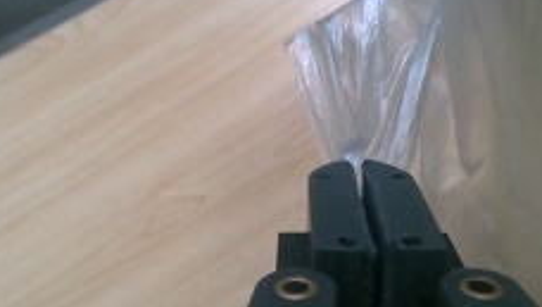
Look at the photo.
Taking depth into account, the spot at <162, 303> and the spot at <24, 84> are 18.1 centimeters apart.
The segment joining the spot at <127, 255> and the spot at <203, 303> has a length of 4.4 centimeters.
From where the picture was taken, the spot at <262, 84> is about 27.0 centimeters away.
